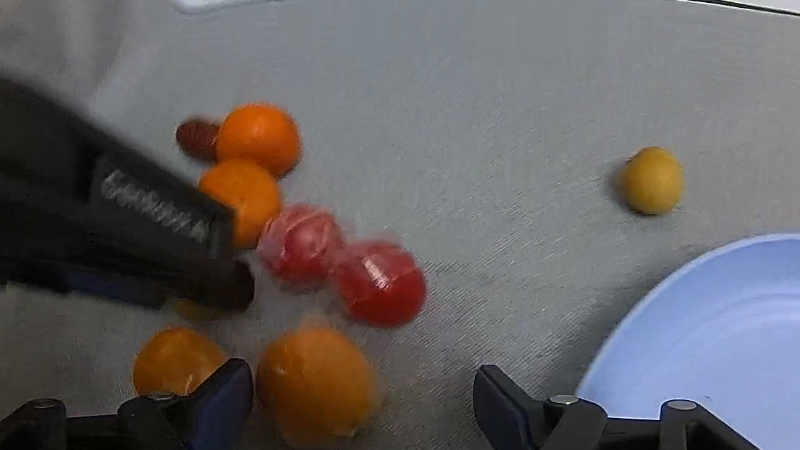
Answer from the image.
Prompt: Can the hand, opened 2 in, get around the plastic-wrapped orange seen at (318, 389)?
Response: yep

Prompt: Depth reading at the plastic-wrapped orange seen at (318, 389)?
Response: 5.9 in

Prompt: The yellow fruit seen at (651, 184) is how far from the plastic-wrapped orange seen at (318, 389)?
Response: 5.8 in

